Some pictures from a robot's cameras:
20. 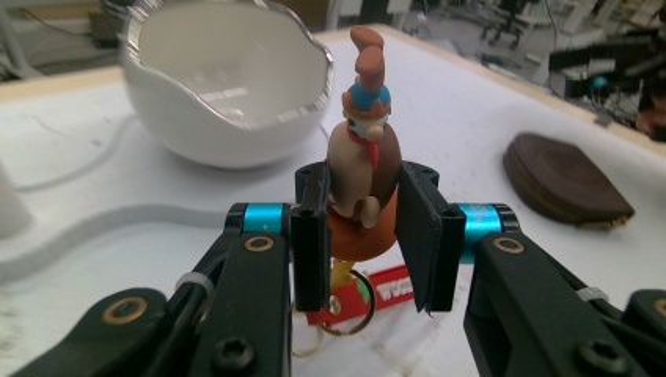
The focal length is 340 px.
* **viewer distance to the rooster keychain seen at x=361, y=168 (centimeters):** 11
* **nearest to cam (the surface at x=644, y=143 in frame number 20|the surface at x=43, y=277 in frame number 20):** surface at x=43, y=277 in frame number 20
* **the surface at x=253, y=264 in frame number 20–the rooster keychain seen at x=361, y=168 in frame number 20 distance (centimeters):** 5
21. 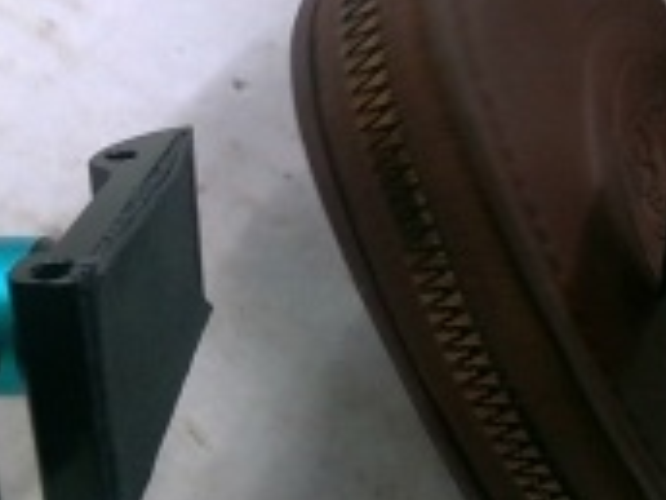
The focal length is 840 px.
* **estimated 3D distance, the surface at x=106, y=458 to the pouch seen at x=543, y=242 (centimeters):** 5
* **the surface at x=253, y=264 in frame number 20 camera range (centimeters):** 7
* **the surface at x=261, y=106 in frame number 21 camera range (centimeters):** 16
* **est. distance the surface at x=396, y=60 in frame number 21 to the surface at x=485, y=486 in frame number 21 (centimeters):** 5
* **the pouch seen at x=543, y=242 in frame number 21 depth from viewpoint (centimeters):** 9
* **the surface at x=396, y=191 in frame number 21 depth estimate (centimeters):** 9
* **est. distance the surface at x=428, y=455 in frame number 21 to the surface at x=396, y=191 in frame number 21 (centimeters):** 6
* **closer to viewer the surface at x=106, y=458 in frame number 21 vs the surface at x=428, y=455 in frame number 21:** surface at x=106, y=458 in frame number 21
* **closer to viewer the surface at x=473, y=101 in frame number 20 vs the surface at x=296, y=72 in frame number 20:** surface at x=296, y=72 in frame number 20
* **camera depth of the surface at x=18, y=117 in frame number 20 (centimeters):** 27
